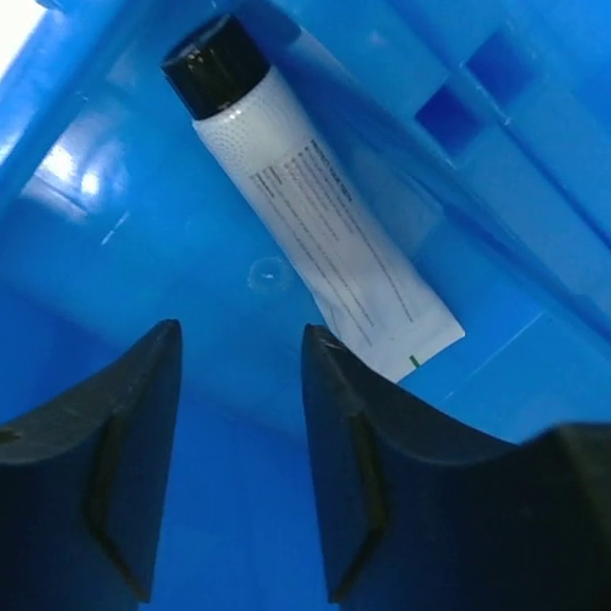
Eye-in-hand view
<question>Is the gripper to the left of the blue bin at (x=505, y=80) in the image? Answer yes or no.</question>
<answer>yes</answer>
